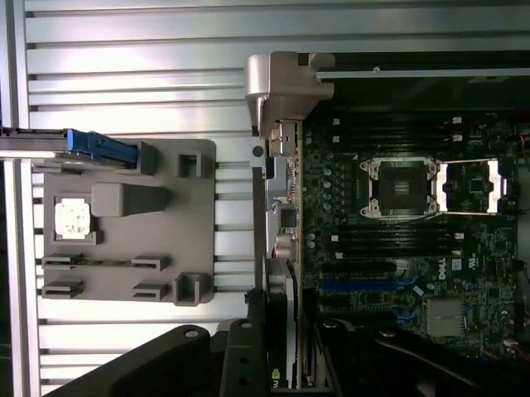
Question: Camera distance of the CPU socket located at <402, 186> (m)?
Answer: around 0.392 meters

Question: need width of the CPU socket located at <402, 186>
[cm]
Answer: around 7.8 centimeters

